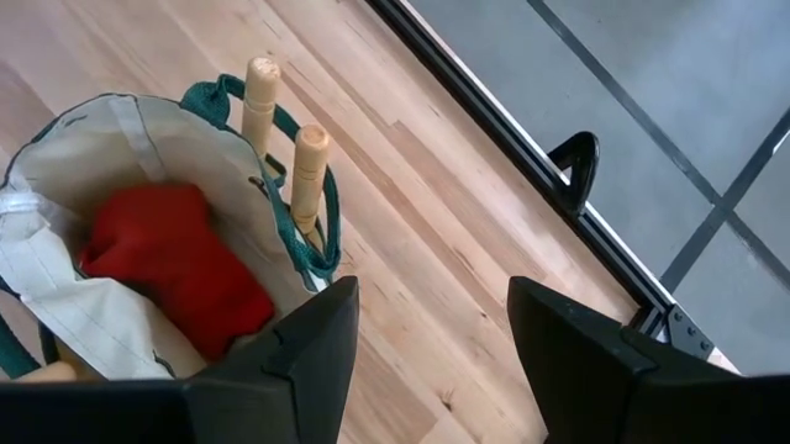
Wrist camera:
the red glove seen at (173, 265) side-to-side offset (mm; use signs: + is left):
+162
camera range to the red glove seen at (173, 265) (mm):
262
